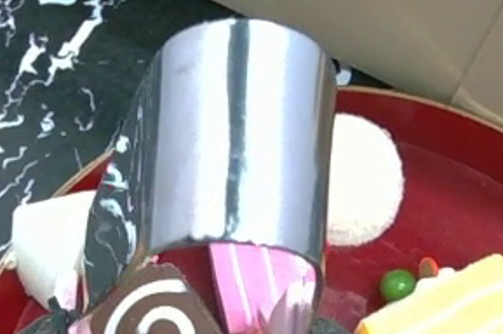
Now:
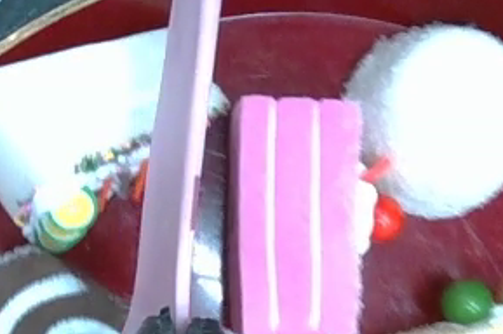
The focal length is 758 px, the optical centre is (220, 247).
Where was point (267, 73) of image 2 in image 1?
hidden
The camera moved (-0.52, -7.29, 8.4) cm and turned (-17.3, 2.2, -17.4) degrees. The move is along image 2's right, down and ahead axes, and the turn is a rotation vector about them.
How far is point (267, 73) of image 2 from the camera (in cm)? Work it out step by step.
Same point in image 1: hidden, so can't triangulate
Depth by eye ≈ 23.2 cm
